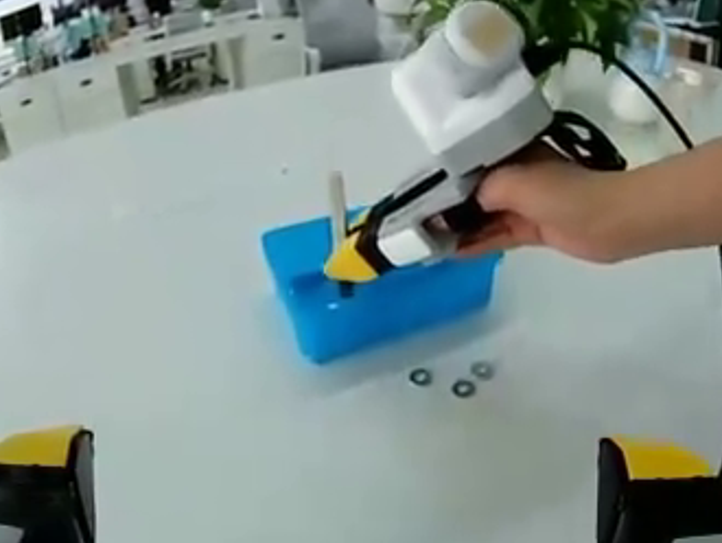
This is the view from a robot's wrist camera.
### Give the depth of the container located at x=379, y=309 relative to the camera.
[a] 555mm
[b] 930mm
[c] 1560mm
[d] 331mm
d

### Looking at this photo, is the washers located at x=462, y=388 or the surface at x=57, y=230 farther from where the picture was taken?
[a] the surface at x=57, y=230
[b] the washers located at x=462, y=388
a

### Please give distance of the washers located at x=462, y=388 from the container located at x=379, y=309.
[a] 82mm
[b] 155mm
a

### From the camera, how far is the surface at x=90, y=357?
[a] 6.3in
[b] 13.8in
b

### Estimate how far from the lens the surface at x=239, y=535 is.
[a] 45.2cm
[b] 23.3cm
b

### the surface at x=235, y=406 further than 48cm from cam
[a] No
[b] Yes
a

